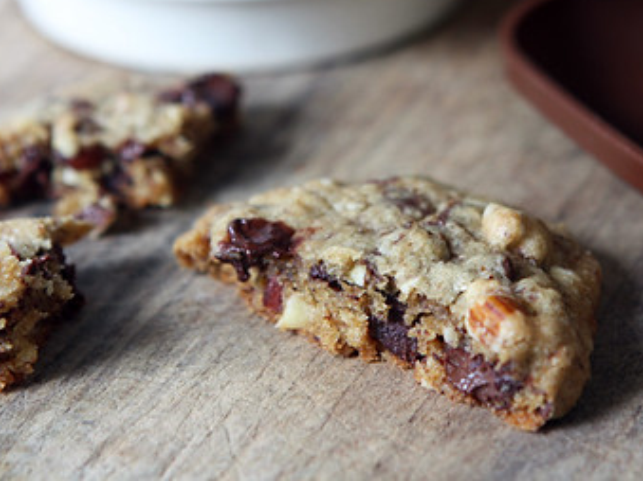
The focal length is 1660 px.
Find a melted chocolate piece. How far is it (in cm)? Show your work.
Pixel: (478, 379)
Edges: (442, 356), (511, 398)
Size in pixels = sqrt((511 - 442)**2 + (398 - 356)**2) = 81 px
True size ~ 1.1 cm
Distance from the camera = focal length * true size / size in pixels = 1660 * 1.1 / 81 = 22.5 cm
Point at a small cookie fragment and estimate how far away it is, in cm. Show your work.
Pixel: (414, 286)
Edges: (202, 218), (592, 339)
Size in pixels = sqrt((592 - 202)**2 + (339 - 218)**2) = 408 px
True size ~ 5.7 cm
Distance from the camera = focal length * true size / size in pixels = 1660 * 5.7 / 408 = 23.2 cm
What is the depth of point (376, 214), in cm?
24.3
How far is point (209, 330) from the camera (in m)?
0.241
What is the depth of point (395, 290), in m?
0.230
